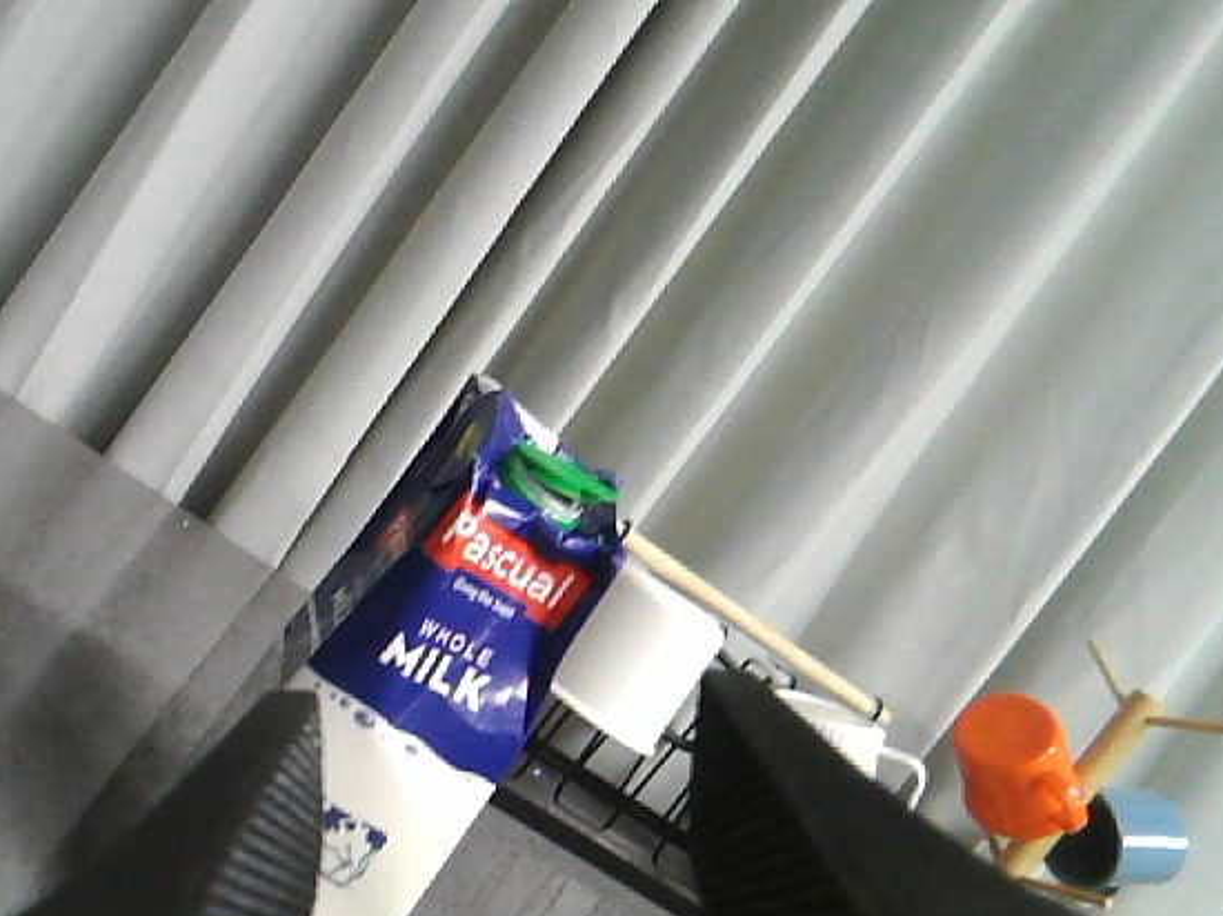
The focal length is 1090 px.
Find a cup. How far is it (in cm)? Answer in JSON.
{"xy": [1132, 843], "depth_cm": 72.4}
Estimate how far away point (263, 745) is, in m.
0.103
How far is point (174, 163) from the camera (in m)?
0.727
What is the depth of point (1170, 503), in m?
0.832
